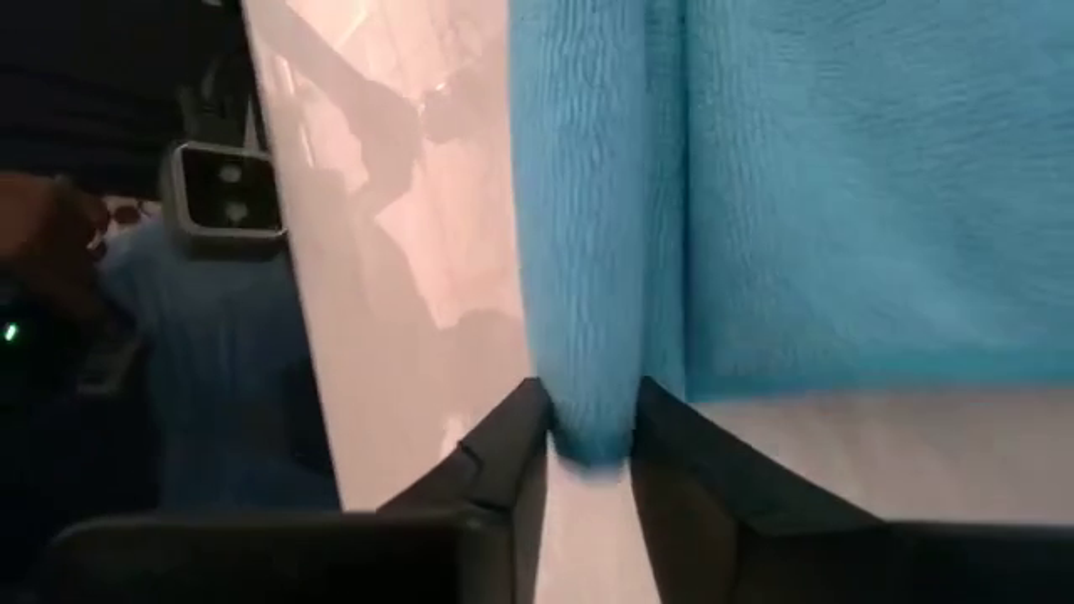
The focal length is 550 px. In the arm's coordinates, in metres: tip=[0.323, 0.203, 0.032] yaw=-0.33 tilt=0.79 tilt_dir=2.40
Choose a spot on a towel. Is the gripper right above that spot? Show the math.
Towel: at (792, 158)
Spot straight below the gripper: (677, 372)
Error right in the image ≈ 0.026 m
Error up in the image ≈ 0.048 m
Image right, in the arm's axes = (cos(yaw), sin(yaw)) = (cos(-0.33), sin(-0.33)) = (0.946, -0.324)
Image up, in the arm's axes = (-sin(yaw), cos(yaw)) = (0.324, 0.946)
Move = error right · image right + error up · image up = 0.026 · (0.946, -0.324) + 0.048 · (0.324, 0.946) = (0.040, 0.037) m
Goal = tip + move = (0.323, 0.203) + (0.040, 0.037) = (0.363, 0.240) m
Length of the move = √(0.040² + 0.037²) = 0.054 m
Lined up (within 0.02 m)? 0.054 ≥ 0.02, so no
